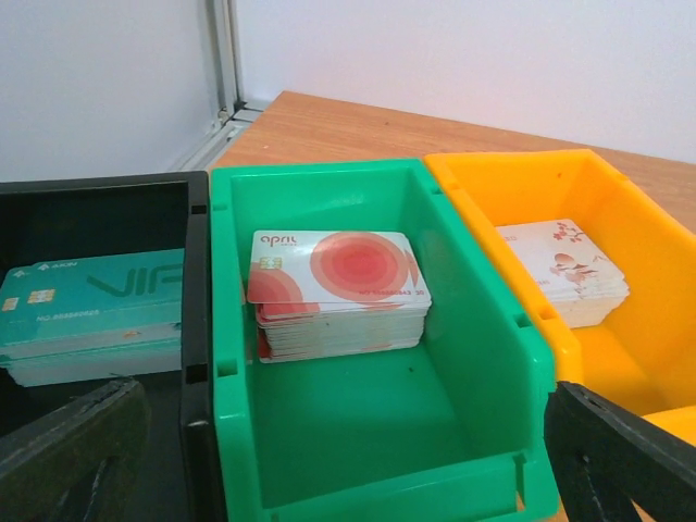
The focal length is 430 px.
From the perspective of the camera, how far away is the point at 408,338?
238mm

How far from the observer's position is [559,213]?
0.952 feet

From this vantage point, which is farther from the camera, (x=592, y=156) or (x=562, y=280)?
(x=592, y=156)

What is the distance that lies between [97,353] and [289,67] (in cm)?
38.4

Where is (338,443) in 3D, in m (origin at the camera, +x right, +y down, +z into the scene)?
(-0.003, 0.089, 0.204)

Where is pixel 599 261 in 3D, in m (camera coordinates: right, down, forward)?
(0.152, 0.002, 0.251)

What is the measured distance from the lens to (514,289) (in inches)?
6.97

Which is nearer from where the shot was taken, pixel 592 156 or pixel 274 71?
pixel 592 156

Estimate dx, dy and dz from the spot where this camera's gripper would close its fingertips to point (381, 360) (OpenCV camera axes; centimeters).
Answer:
(2.0, 2.4, 14.3)

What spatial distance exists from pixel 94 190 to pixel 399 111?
349 mm

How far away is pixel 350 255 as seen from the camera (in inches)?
9.37

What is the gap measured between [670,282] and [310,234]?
0.20 metres

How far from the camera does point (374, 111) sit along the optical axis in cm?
47.3

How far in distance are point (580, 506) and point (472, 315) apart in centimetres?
11.3

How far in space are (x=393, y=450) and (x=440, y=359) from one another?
0.05m

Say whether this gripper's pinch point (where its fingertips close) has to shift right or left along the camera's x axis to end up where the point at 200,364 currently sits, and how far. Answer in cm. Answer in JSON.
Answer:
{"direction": "left", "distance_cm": 4.9}

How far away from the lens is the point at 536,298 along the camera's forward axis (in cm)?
17.1

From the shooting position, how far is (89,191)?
0.704 ft

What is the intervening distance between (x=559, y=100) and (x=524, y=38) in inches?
2.89

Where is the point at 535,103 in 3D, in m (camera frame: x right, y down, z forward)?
(0.199, -0.160, 0.440)

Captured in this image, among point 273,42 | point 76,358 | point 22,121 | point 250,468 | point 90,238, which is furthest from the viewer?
point 273,42

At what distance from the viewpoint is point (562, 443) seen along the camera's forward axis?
88 mm

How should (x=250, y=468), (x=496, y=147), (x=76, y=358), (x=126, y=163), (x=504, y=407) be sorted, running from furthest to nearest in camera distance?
(x=496, y=147)
(x=126, y=163)
(x=76, y=358)
(x=504, y=407)
(x=250, y=468)

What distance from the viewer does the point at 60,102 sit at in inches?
11.49

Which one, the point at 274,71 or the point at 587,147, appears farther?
the point at 274,71

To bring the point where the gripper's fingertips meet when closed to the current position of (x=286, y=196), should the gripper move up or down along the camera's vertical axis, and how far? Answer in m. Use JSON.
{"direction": "up", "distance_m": 0.068}

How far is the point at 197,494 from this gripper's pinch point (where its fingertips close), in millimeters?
72
